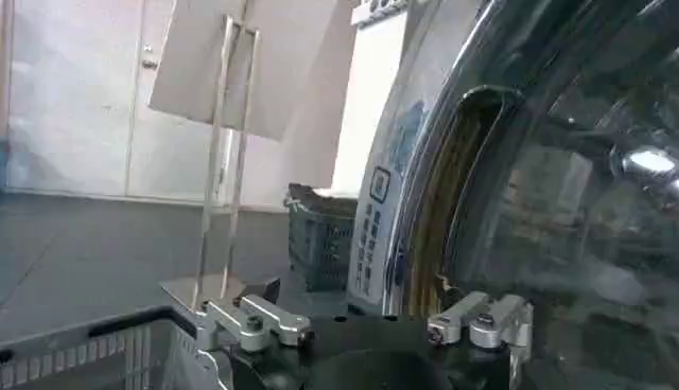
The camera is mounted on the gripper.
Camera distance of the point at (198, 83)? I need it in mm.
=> It's about 1324 mm away.
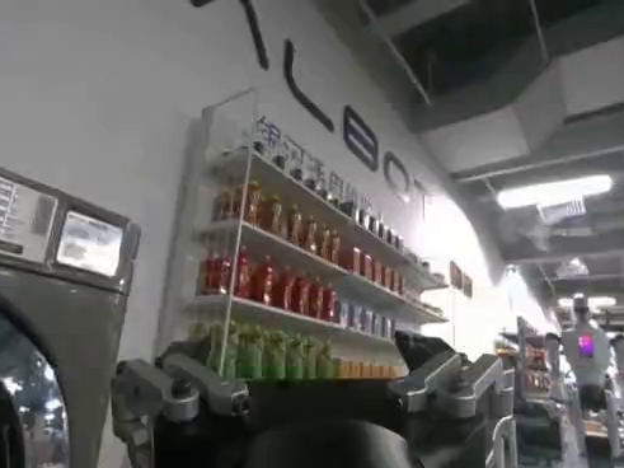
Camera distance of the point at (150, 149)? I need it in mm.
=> It's about 1785 mm away.
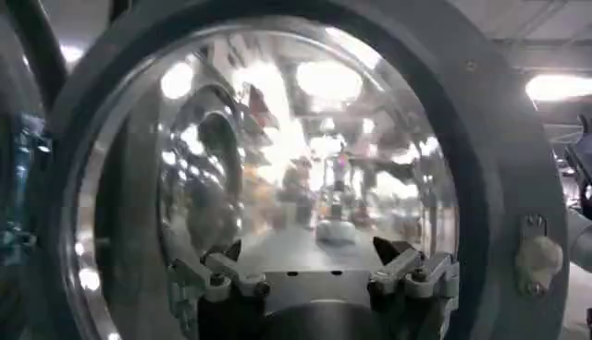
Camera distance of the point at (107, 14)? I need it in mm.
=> It's about 463 mm away.
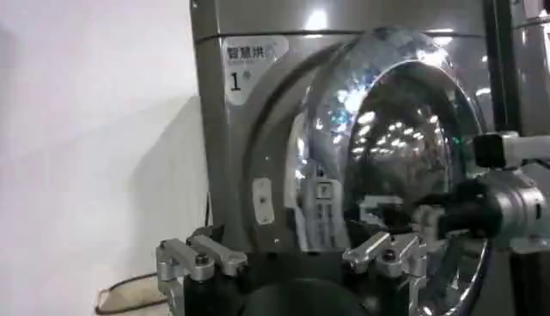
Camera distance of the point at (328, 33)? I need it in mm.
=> It's about 541 mm away.
